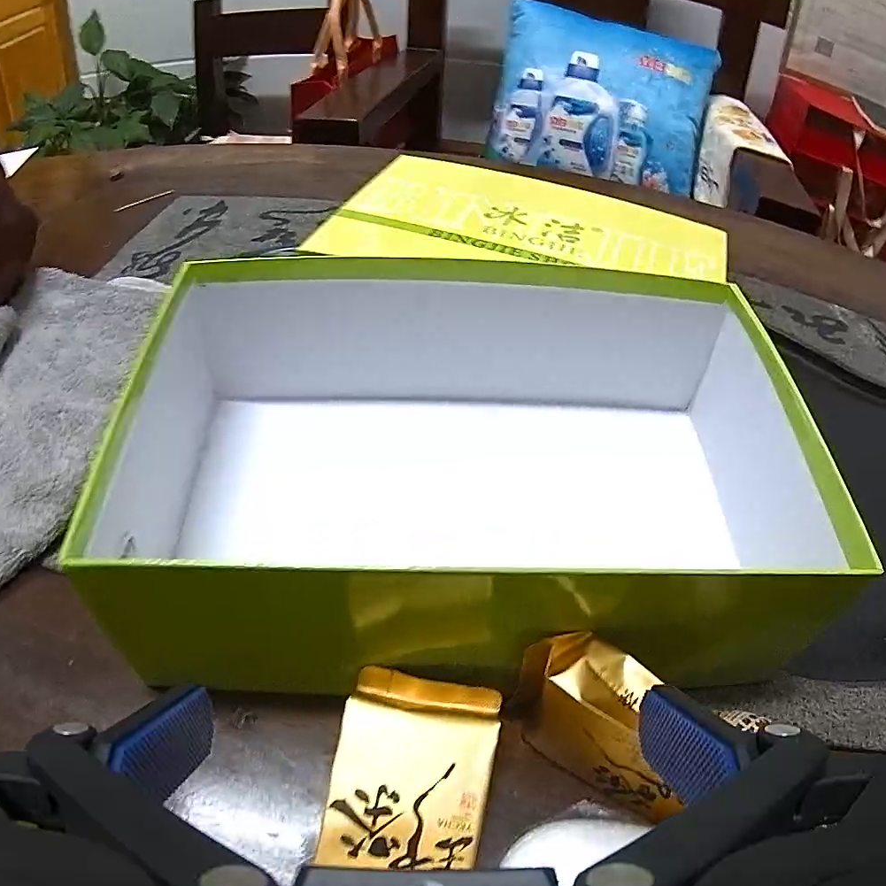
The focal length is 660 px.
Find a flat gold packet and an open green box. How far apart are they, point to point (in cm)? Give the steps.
Flat gold packet: pixel (411, 775), depth ≈ 22.1 cm
Open green box: pixel (466, 616), depth ≈ 21.4 cm
Difference across the image ≈ 6.1 cm
Depth difference = 22.1 − 21.4 = 0.7 cm
Total distance = √(difference across the image² + depth difference²) = √(6.1² + 0.7²) = 6.1 cm
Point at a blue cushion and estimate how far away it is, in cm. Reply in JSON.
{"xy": [599, 111], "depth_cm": 95.6}
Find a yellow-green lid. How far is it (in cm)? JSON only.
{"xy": [528, 222], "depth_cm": 45.0}
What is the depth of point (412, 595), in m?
0.204
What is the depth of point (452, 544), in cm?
31.3
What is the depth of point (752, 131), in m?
0.889
